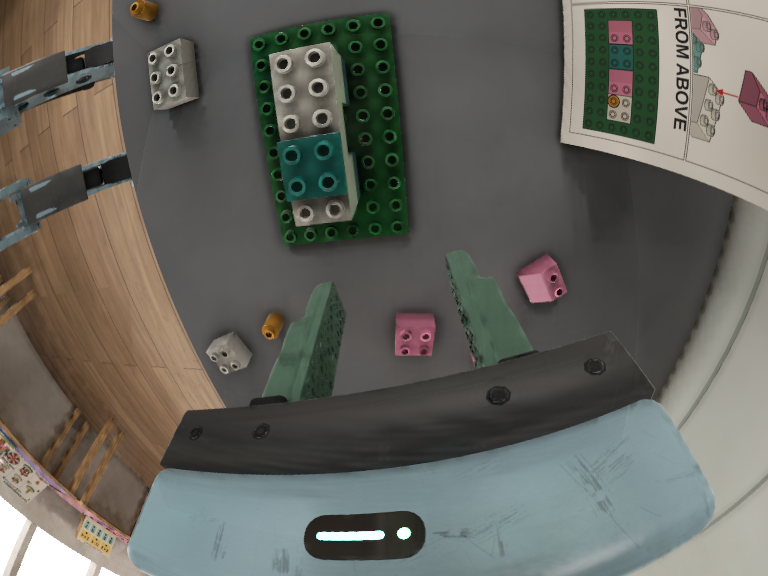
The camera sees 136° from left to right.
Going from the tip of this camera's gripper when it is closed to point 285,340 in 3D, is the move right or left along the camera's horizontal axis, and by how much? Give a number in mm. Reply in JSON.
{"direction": "left", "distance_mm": 41}

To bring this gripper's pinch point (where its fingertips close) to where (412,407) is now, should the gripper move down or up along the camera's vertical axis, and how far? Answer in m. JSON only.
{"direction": "down", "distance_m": 0.024}

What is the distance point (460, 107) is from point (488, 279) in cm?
14.5

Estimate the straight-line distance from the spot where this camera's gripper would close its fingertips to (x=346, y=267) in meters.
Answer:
0.109

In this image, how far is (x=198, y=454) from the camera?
60 mm

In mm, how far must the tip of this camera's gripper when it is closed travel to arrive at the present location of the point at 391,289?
112

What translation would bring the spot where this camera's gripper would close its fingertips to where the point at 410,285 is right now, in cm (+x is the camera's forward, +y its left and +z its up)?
(11.0, -1.7, 0.1)

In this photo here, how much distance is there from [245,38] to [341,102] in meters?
0.107

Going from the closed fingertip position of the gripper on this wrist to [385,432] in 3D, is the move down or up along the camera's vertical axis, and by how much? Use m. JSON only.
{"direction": "down", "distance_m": 0.028}

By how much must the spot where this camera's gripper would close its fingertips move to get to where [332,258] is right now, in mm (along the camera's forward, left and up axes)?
(99, 45, 22)

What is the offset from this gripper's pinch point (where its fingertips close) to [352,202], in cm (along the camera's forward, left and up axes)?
(2.4, 2.2, 4.7)

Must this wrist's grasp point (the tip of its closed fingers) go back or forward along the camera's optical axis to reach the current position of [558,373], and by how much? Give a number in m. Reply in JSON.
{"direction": "back", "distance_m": 0.097}

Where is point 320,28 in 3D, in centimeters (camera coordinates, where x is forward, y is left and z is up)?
(16.1, 4.2, 17.0)

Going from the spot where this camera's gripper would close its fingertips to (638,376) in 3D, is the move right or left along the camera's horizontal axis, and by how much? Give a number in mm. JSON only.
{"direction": "right", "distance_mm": 44}

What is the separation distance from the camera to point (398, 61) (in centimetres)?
17.9

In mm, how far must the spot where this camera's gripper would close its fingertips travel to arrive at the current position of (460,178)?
114

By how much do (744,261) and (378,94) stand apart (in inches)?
16.85

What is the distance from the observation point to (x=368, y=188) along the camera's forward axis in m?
0.215

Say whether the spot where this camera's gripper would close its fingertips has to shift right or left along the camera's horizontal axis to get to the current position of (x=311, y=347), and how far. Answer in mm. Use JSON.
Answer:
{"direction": "left", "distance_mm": 30}

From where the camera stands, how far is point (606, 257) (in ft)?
0.807
